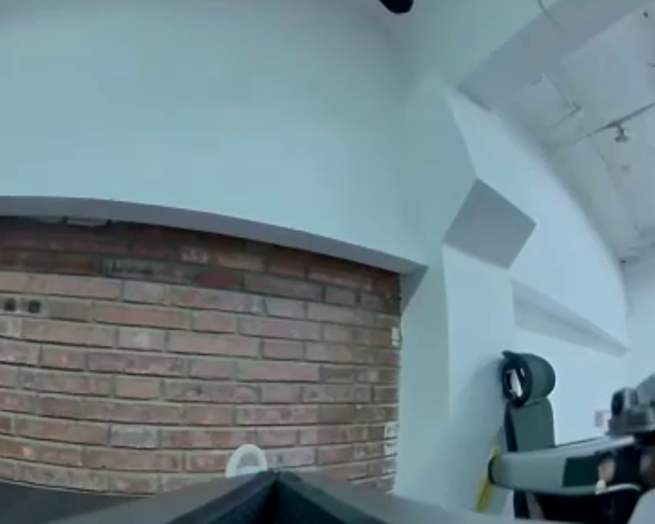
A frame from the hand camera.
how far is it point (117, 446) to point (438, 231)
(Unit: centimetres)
106.0 centimetres.
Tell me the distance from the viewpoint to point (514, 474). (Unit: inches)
5.6 inches.
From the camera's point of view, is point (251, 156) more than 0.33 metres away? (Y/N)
Y.
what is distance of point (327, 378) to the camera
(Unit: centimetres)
72.6 centimetres.
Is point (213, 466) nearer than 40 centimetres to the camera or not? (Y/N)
N.
